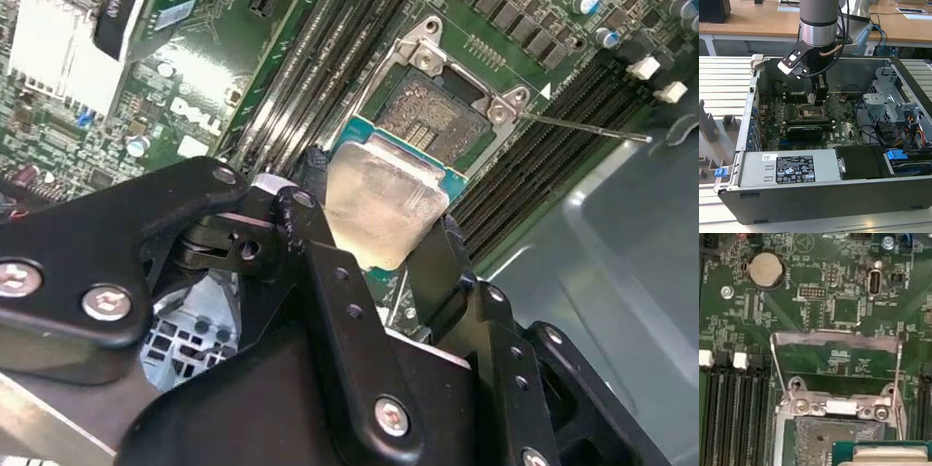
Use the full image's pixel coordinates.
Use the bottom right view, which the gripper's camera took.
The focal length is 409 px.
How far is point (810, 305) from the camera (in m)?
0.24
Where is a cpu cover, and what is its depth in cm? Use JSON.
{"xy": [841, 406], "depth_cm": 22.9}
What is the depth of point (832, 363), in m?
0.24
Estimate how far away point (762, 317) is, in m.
0.24
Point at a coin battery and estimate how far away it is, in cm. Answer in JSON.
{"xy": [764, 269], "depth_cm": 23.9}
